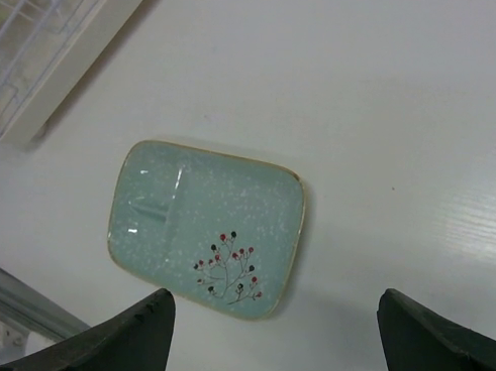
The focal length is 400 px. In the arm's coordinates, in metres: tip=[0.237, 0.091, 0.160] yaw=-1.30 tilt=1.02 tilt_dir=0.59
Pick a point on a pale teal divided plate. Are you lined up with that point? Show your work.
Pale teal divided plate: at (207, 224)
Going straight down, the gripper lands at: (384, 287)
Error right in the picture ≈ -0.148 m
Error up in the picture ≈ 0.057 m
Picture right, in the arm's axes = (cos(yaw), sin(yaw)) = (cos(-1.30), sin(-1.30)) = (0.267, -0.964)
Picture up, in the arm's axes = (-sin(yaw), cos(yaw)) = (0.964, 0.267)
Move = error right × picture right + error up × picture up = -0.148 × (0.267, -0.964) + 0.057 × (0.964, 0.267) = (0.015, 0.158) m
Target = tip + move = (0.237, 0.091) + (0.015, 0.158) = (0.252, 0.249) m
Distance to move = √(0.015² + 0.158²) = 0.159 m
Lined up (within 0.02 m)? 0.159 ≥ 0.02, so no
